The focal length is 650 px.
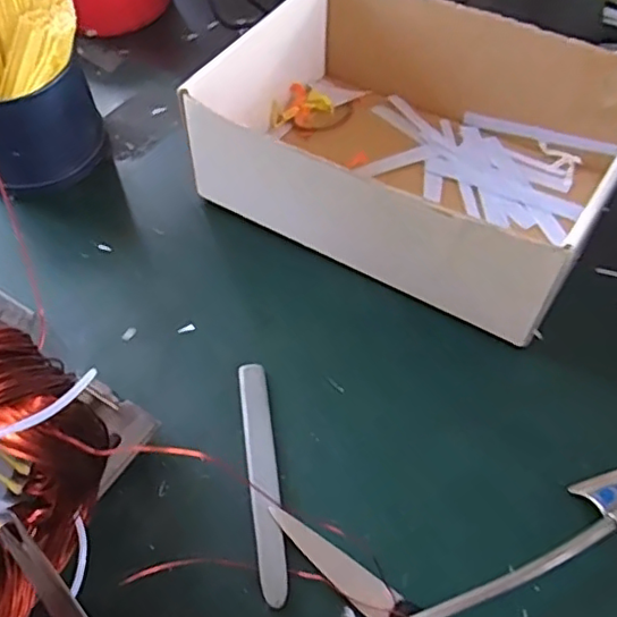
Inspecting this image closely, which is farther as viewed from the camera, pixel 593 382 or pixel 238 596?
pixel 593 382

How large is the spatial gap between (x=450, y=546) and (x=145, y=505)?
15.5cm

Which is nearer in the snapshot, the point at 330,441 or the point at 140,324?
the point at 330,441

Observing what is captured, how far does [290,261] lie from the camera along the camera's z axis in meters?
0.426

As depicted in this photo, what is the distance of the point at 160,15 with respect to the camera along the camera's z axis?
0.593m

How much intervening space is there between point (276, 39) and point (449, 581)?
0.355 m

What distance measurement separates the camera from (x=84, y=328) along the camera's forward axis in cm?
39.0

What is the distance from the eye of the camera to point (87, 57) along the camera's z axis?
556mm

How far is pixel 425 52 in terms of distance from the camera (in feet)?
1.566

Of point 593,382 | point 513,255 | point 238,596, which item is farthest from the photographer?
point 593,382

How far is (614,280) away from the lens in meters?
0.410

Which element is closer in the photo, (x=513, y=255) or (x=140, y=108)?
(x=513, y=255)

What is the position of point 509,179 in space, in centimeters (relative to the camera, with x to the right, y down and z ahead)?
(13.7, -8.7, 45.9)

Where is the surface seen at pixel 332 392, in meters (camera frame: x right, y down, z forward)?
(0.014, 0.048, 0.362)

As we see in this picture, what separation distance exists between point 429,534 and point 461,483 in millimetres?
33

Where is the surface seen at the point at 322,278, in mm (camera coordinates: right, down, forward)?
(9, -19, 416)

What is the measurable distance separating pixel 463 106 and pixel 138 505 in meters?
0.356

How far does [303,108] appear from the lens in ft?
1.625

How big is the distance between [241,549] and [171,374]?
0.110m

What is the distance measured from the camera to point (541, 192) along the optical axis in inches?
17.82

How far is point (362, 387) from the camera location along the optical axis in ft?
1.196

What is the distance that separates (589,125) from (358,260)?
7.21 inches

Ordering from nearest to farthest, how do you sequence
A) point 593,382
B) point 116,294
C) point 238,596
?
point 238,596, point 593,382, point 116,294
